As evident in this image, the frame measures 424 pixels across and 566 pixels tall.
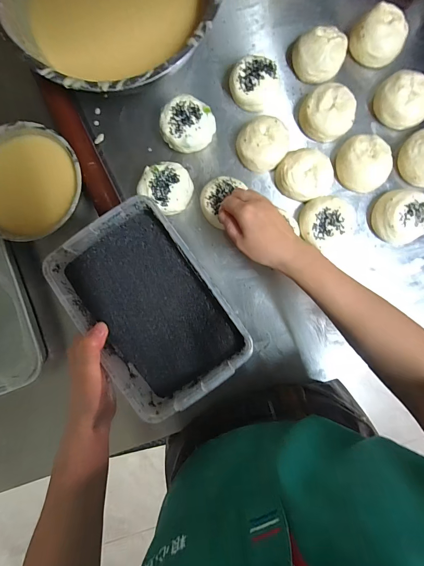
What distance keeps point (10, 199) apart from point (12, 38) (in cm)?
21.7

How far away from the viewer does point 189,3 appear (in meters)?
0.463

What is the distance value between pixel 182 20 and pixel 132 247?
385mm

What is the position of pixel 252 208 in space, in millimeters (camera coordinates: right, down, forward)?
(52, -96, 392)

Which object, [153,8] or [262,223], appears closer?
[262,223]

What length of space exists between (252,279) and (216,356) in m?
0.185

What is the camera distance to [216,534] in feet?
0.653

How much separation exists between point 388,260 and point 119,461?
1406 millimetres

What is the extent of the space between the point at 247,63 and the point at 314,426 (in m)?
0.502

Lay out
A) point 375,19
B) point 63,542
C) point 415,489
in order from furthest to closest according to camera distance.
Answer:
point 375,19
point 63,542
point 415,489

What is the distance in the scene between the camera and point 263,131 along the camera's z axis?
1.496 feet

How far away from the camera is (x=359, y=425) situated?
1.354 feet

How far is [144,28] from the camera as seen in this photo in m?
0.467

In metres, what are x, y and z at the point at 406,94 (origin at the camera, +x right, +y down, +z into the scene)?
(0.286, -0.278, 0.449)

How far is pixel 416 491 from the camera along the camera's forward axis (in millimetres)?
205

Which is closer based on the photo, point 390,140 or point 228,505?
point 228,505

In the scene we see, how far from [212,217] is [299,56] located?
281 mm

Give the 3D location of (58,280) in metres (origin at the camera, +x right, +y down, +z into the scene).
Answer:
(-0.165, -0.003, 0.328)

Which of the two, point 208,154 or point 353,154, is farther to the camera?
point 208,154

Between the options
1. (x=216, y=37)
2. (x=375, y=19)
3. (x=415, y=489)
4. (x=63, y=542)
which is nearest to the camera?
(x=415, y=489)

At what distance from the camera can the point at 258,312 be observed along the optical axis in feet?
1.613

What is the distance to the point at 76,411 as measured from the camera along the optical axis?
30.8 cm

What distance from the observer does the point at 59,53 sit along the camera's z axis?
45.5 cm
